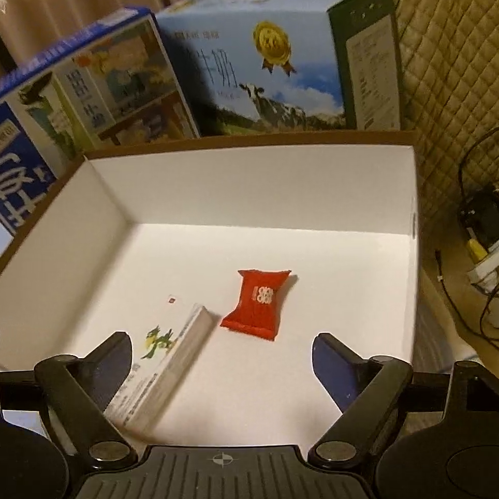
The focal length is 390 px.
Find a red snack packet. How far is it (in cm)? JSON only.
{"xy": [258, 303], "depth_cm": 32.4}
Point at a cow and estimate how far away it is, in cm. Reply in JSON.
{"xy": [281, 113], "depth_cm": 40.1}
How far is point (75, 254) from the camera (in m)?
0.409
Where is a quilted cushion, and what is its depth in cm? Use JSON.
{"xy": [466, 44], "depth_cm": 45.8}
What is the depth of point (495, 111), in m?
0.519
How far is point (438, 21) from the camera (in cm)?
43.2
